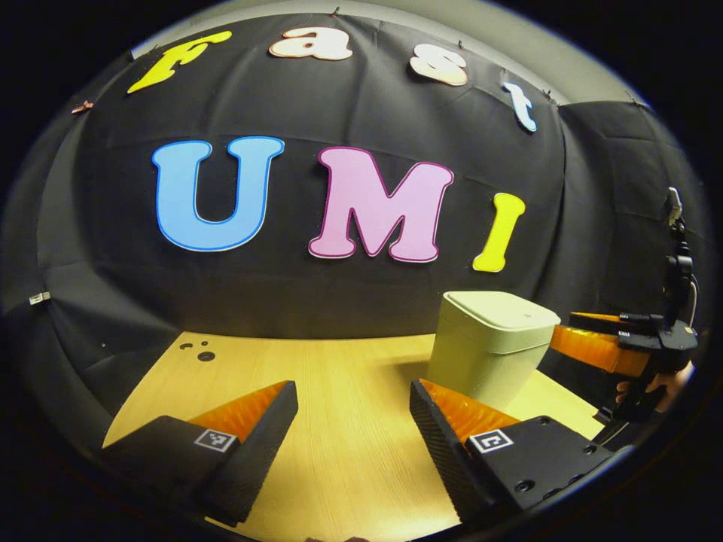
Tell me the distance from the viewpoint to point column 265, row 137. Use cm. about 43 centimeters
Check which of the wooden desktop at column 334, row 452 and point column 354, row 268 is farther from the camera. point column 354, row 268
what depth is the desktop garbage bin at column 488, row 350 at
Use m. about 0.31 meters
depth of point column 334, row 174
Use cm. about 51 centimeters
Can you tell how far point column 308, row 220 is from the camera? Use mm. about 542 millimeters
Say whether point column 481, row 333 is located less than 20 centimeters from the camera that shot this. no
